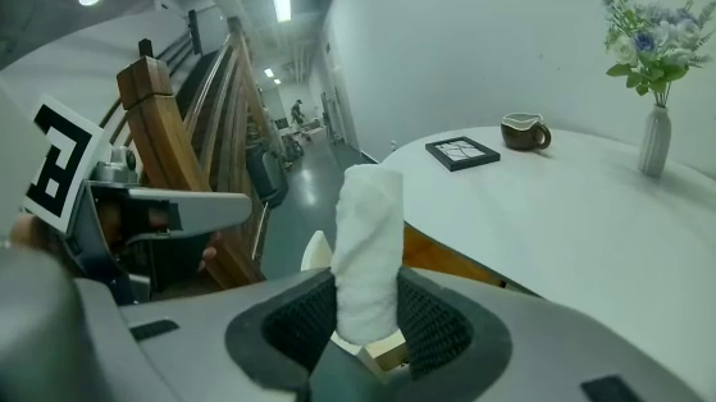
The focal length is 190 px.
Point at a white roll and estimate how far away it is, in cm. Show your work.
Location: (366, 259)
Edges: (335, 252), (401, 257)
Apparent size = √((401 − 335)² + (257 − 252)²) = 66 px
Actual size ≈ 3.6 cm
Distance from the camera = focal length × actual size / apparent size = 190 × 3.6 / 66 = 10.4 cm
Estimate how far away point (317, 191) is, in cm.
216.7
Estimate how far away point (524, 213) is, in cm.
21.0
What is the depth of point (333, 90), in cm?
348.0
